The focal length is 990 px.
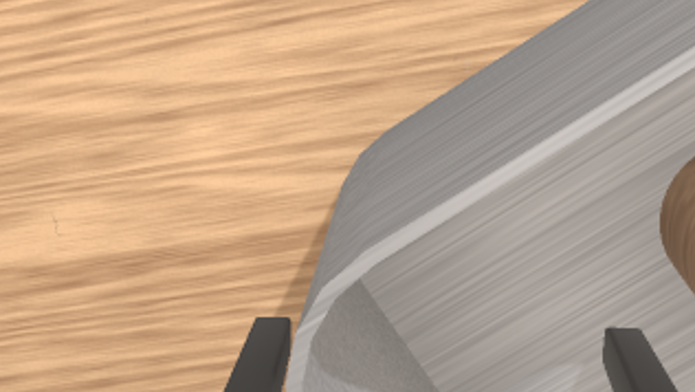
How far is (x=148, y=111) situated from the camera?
22.4 cm

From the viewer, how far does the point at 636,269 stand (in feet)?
0.730

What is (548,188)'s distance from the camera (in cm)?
21.9

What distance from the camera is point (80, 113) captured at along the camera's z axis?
0.226 metres

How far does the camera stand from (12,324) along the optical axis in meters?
0.241

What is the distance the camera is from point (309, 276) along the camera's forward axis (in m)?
0.232
